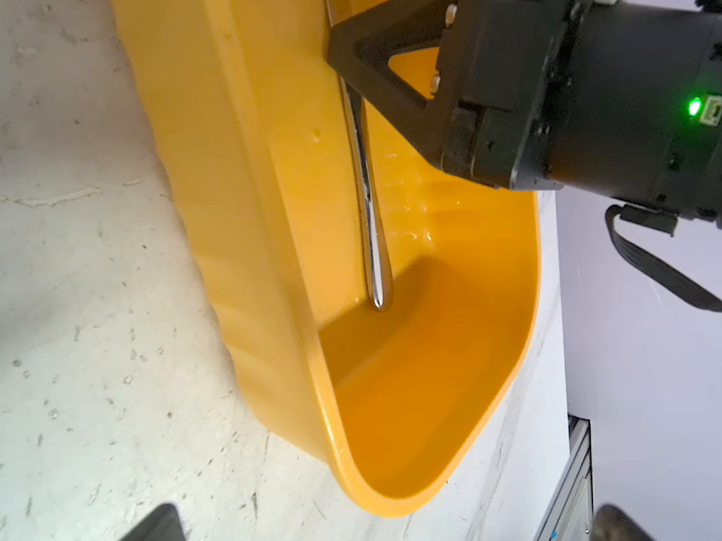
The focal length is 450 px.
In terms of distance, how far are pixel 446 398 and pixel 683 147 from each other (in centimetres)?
13.0

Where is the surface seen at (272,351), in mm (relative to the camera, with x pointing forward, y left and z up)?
(133, 25, -22)

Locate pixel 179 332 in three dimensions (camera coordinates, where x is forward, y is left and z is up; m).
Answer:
(0.160, 0.061, -0.020)

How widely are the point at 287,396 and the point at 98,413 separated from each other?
57mm

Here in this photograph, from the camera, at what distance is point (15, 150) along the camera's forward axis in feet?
0.409

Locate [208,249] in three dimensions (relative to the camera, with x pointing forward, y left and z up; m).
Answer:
(0.147, 0.047, 0.006)

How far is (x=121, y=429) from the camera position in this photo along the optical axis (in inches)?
5.81

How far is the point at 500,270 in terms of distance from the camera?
24.5 centimetres

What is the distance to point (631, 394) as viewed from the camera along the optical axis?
20.89 inches

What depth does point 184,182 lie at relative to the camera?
14.1cm

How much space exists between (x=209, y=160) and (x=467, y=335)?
0.526ft

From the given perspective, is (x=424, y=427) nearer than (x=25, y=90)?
No

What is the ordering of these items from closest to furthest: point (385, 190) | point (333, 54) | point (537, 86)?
point (537, 86), point (333, 54), point (385, 190)

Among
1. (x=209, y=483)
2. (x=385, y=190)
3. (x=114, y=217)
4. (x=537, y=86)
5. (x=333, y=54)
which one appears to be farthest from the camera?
(x=385, y=190)

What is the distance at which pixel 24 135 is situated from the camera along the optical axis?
126mm

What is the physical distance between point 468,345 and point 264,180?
16.0 centimetres

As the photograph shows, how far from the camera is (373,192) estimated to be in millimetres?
227

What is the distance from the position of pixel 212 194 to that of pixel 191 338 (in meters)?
0.057

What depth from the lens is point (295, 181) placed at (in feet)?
0.629

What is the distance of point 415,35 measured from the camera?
17.2 cm

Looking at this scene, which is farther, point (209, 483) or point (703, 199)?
point (209, 483)

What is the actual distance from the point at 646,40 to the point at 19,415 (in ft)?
0.650

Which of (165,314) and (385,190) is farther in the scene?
(385,190)
